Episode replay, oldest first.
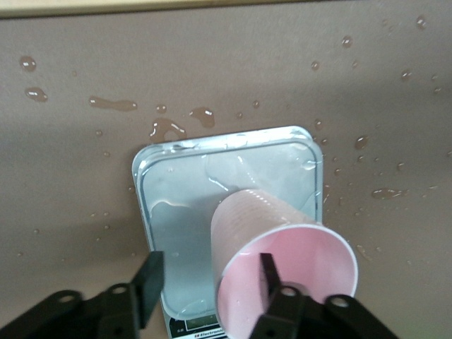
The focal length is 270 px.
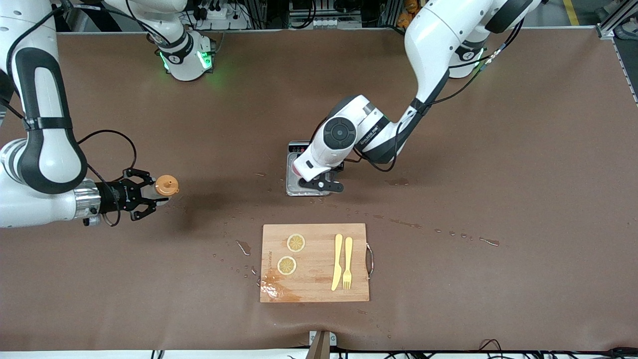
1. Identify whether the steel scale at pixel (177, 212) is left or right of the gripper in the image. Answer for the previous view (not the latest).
Left.
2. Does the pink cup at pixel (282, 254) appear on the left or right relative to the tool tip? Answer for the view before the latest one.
Right.
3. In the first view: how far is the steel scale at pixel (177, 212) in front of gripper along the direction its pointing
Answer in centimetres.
4.3 cm.
